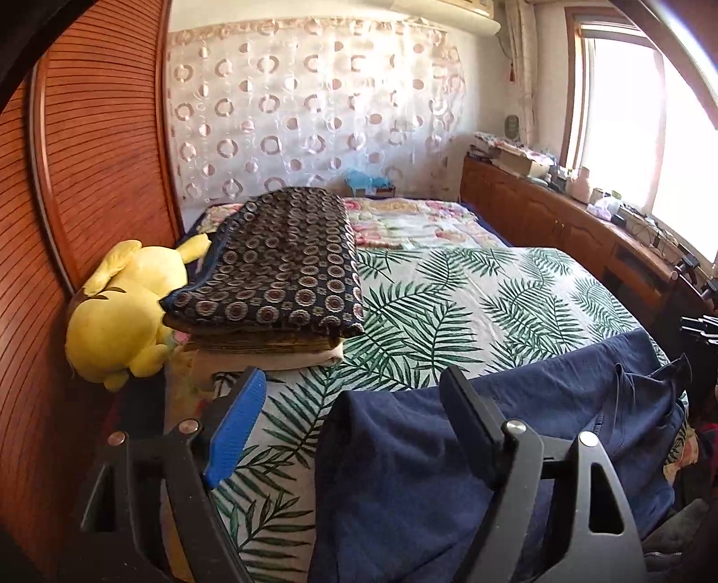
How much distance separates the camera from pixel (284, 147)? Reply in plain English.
65.2 inches.
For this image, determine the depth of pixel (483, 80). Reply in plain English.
59.4 inches from the camera.
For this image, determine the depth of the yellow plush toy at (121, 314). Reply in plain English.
The depth is 14.2 inches.
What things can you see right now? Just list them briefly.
Bed, folded bedding, blue cloth, plush toy, curtains, window, wooden cabinet, gripper jaws.
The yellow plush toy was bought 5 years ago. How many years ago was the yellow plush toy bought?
The yellow plush toy was bought 5 years ago.
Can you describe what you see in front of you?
I see a bedroom where a bed holds folded bedding and a dark blue cloth, with a plush toy on the left and a cluttered wooden cabinet by a bright window, and gripper jaws in the foreground.
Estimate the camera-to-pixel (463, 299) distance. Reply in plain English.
13.3 inches, roughly.
